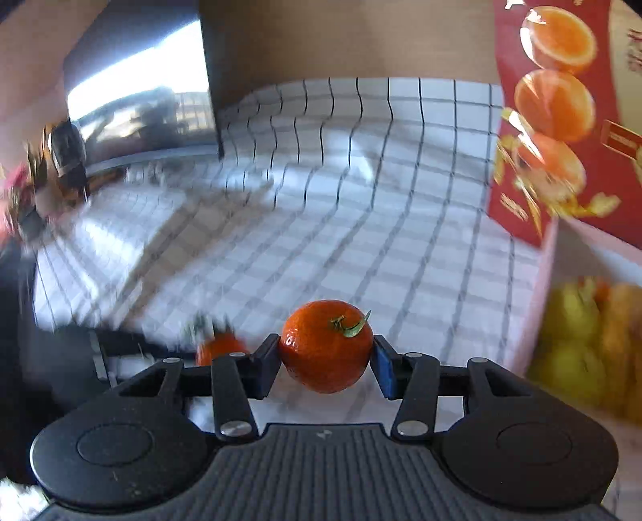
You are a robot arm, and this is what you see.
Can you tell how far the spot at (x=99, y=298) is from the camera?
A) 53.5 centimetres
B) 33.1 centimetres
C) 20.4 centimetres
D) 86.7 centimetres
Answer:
B
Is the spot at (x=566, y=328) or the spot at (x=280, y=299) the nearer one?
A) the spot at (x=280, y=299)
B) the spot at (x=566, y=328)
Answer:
B
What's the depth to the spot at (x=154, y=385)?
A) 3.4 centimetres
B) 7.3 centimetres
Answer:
B
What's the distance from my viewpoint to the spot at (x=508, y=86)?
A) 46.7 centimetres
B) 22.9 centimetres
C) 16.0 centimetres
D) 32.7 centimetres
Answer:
B
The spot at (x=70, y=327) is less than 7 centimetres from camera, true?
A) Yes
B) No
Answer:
B
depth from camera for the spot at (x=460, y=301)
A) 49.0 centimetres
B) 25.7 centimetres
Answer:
B
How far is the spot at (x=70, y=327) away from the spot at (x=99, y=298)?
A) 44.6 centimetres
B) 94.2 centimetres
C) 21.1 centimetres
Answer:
C
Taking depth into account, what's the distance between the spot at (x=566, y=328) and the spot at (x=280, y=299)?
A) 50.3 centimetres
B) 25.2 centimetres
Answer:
B
